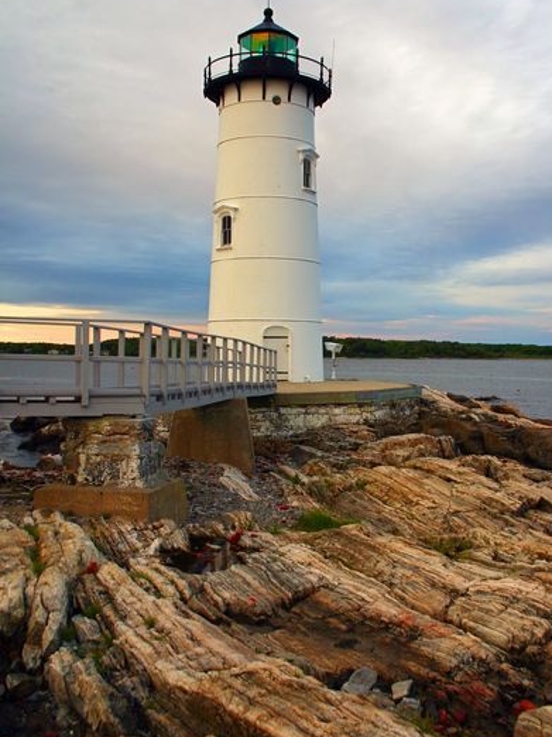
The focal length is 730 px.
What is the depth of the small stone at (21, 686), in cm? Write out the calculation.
Edges: (0, 686), (38, 686)
Real span ≈ 35.9 cm
Apparent span = 38 − 0 = 38 px
Depth = focal length × real span ÷ apparent span = 730 × 35.9 ÷ 38 = 689.7 cm
